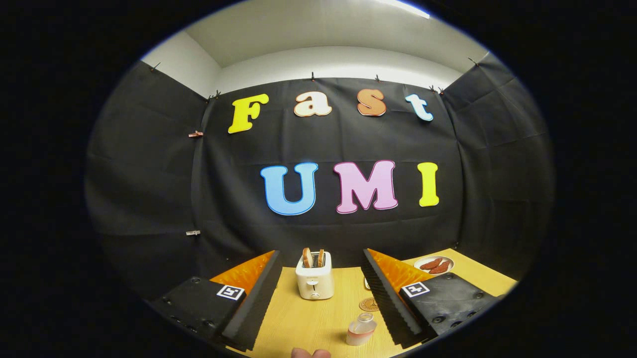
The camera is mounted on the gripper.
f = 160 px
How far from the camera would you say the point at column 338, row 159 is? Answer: roughly 86.4 cm
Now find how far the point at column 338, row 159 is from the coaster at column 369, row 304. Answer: roughly 78.3 cm
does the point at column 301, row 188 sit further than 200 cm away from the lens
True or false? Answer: false
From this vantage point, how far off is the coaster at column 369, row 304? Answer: roughly 37.6 cm
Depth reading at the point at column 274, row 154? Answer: roughly 85.0 cm
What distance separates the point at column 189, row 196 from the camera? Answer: roughly 76.4 cm
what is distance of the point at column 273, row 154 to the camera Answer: roughly 85.0 cm
